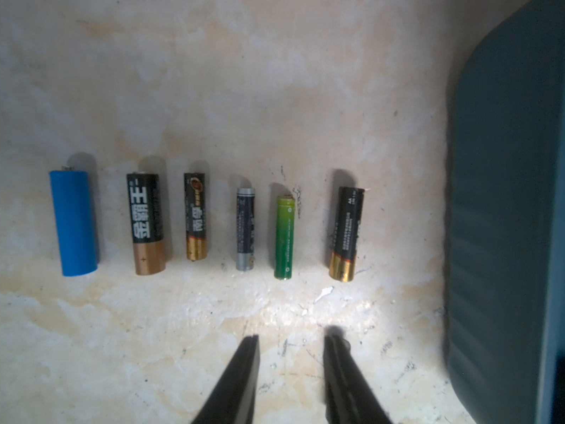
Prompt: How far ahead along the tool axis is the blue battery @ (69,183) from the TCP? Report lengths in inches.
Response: It's 1.7 inches.

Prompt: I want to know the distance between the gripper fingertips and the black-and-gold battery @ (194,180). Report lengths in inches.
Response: About 3.4 inches straight-line.

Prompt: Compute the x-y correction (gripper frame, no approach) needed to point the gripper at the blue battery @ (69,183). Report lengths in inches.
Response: Move the gripper 4.3 inches left and 1.9 inches up.

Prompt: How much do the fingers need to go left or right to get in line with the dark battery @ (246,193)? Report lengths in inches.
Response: My estimate is 1.1 inches left.

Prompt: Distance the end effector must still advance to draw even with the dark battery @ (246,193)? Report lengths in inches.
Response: Still 2.0 inches.

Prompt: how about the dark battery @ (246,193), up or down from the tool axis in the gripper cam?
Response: Up, in the image.

